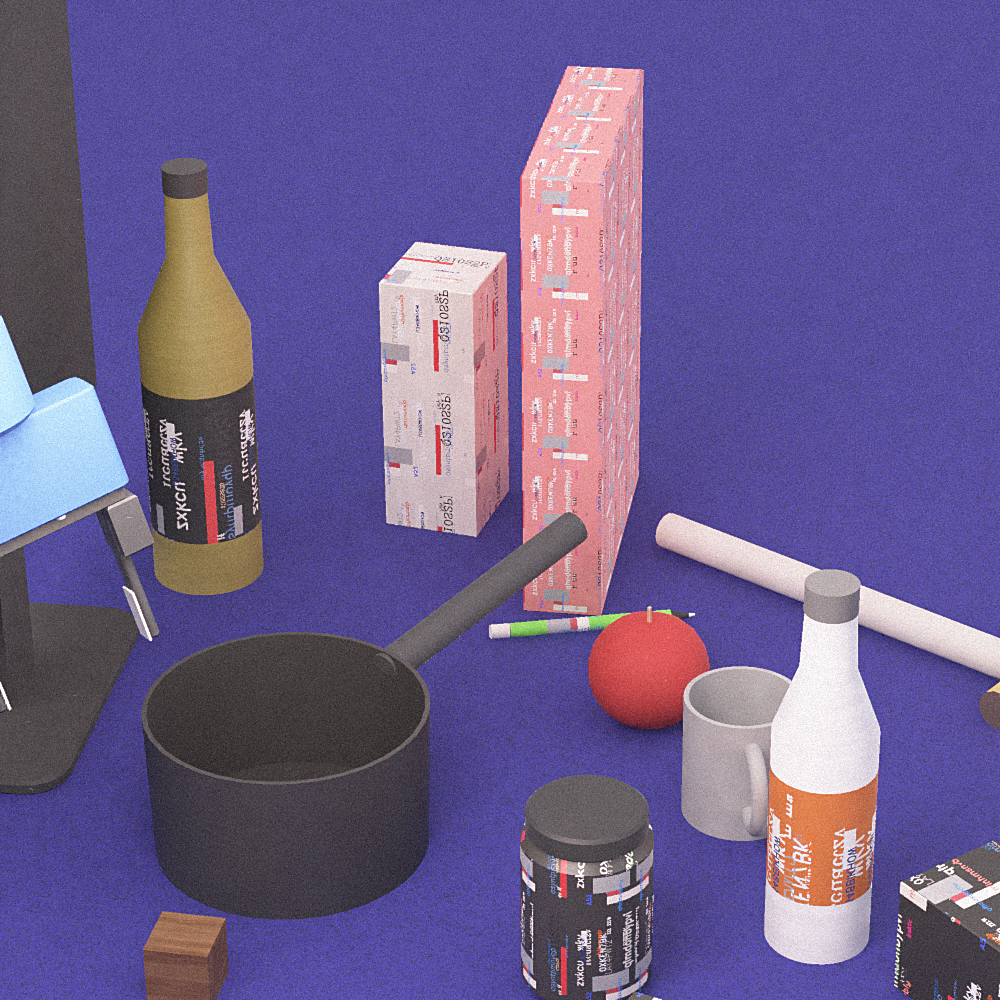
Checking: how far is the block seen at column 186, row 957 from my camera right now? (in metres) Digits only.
1.71
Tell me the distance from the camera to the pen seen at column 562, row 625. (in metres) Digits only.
2.08
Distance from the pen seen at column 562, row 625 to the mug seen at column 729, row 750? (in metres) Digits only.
0.27
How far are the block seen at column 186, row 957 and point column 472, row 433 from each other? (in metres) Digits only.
0.57
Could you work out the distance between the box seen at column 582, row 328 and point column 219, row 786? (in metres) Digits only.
0.42
